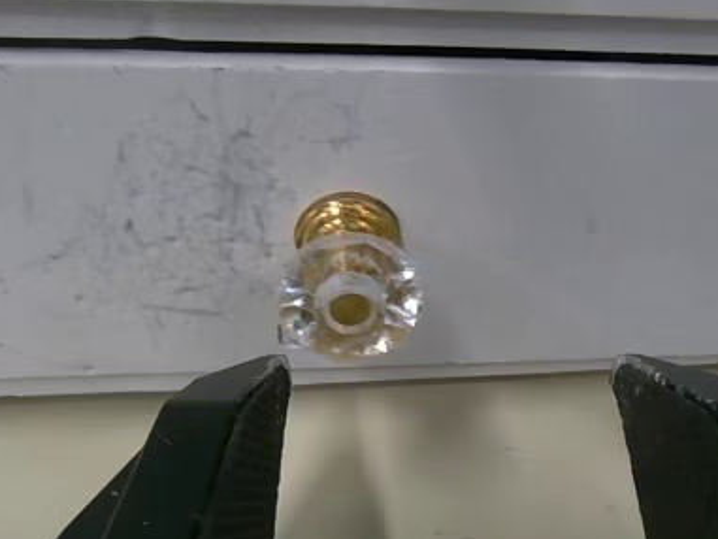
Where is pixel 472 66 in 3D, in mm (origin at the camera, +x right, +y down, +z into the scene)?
(14, -25, 93)

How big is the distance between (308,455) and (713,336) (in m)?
0.070

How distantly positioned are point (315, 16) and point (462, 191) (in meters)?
0.030

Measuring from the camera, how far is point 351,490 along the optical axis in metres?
0.114

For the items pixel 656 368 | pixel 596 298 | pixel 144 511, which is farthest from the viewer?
pixel 596 298

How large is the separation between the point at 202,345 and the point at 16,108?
0.042 metres

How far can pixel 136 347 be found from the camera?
0.371 ft

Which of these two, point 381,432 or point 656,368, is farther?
point 381,432

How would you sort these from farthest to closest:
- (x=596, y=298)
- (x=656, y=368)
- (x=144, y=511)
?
1. (x=596, y=298)
2. (x=656, y=368)
3. (x=144, y=511)

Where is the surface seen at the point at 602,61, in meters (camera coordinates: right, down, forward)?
(0.031, -0.027, 0.096)

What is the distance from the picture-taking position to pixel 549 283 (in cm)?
11.2

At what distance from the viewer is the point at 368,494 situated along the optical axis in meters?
0.113

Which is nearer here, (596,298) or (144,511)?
(144,511)

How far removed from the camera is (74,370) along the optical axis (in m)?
0.115

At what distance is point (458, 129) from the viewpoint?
97mm

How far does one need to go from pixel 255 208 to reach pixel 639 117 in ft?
0.172

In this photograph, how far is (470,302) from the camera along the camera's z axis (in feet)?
0.372

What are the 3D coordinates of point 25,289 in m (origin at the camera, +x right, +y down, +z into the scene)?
(-0.047, 0.003, 0.106)

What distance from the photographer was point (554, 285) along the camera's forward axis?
0.370ft

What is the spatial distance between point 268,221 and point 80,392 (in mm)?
44

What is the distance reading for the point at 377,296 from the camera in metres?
0.100

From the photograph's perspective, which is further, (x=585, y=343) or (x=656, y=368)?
(x=585, y=343)

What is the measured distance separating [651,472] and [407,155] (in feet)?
0.162
